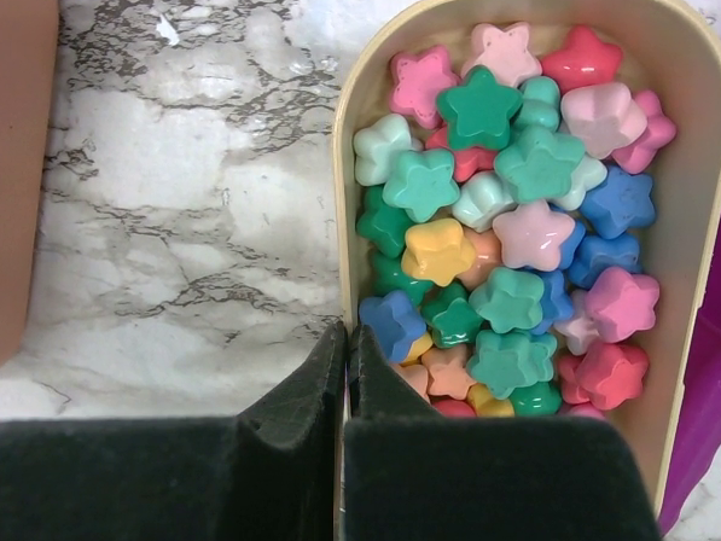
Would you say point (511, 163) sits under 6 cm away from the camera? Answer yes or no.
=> No.
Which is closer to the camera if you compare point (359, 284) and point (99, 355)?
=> Point (359, 284).
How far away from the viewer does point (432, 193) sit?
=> About 14.4 cm.
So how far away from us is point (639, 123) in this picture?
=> About 13.4 cm.
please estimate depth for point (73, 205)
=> About 18.2 cm.
